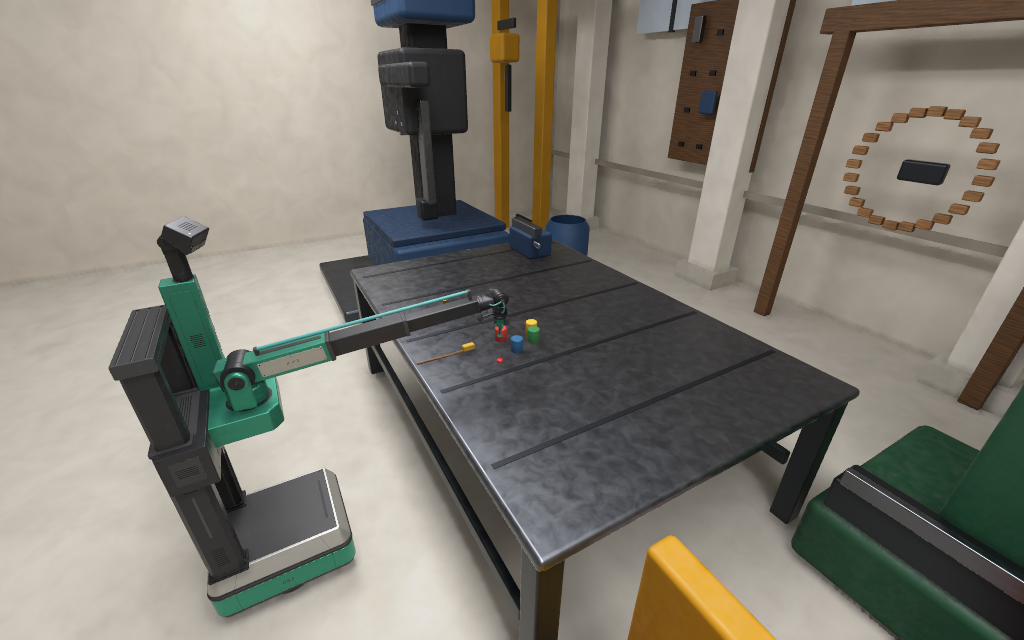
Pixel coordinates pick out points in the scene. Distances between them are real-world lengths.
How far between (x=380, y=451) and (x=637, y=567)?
157.2cm

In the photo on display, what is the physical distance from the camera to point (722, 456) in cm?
158.7

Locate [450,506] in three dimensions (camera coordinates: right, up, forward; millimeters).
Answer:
(-327, -992, 2390)

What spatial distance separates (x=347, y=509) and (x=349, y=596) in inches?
18.86

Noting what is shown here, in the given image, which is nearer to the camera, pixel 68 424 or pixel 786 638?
pixel 786 638

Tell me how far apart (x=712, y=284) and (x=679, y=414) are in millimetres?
3479

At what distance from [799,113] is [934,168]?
1.44 meters

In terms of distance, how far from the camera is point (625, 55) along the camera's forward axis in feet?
18.97

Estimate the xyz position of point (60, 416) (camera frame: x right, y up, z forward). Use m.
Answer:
(-3.037, -0.649, 3.021)

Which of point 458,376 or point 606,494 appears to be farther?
point 458,376

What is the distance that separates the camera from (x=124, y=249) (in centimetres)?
532.3

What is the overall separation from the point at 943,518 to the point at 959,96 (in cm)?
318.7

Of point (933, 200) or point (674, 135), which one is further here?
point (674, 135)

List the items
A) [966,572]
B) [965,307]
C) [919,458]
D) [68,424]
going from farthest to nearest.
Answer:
[965,307] → [68,424] → [919,458] → [966,572]

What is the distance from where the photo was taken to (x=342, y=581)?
6.663ft

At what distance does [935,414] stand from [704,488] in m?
1.92

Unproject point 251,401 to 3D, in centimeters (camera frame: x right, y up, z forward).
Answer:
(-97.1, -30.4, 167.5)

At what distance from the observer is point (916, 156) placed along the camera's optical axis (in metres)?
3.49

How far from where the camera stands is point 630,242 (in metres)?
6.32

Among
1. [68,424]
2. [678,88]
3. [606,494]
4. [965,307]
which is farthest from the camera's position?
[678,88]

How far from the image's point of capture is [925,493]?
6.694 feet

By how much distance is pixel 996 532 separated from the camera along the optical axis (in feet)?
5.23

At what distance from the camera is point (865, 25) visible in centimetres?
315.0
